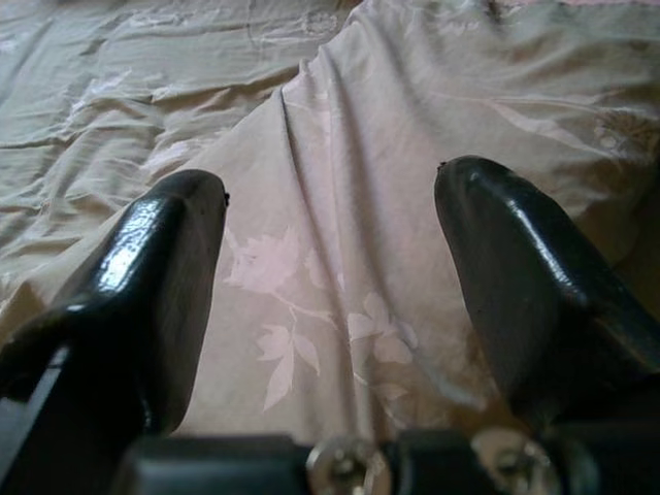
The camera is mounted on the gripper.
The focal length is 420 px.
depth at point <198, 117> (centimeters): 58.7
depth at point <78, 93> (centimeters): 65.2
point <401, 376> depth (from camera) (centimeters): 20.5
